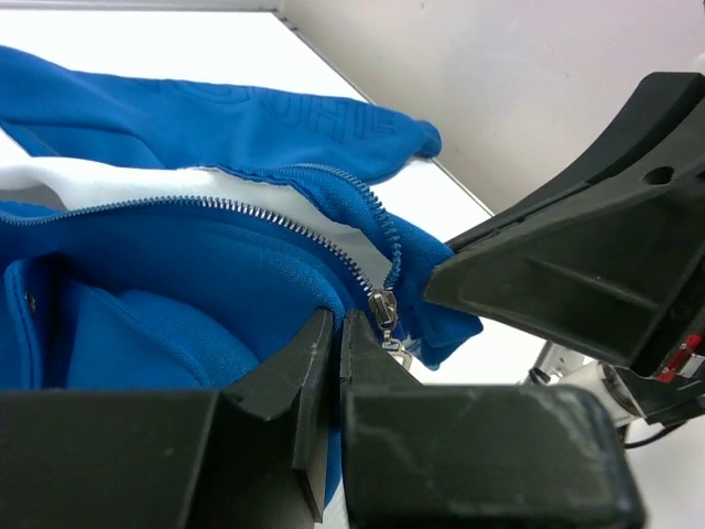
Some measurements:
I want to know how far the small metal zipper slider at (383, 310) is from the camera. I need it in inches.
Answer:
Maybe 5.8 inches.
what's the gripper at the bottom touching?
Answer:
blue fabric near a zipper
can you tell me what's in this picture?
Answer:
black gripper fingers are at a blue zippered garment lying on a white surface, with another black gripper reaching in from the right.
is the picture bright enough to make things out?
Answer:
yes, it's brightly lit
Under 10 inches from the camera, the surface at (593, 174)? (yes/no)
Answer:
Yes.
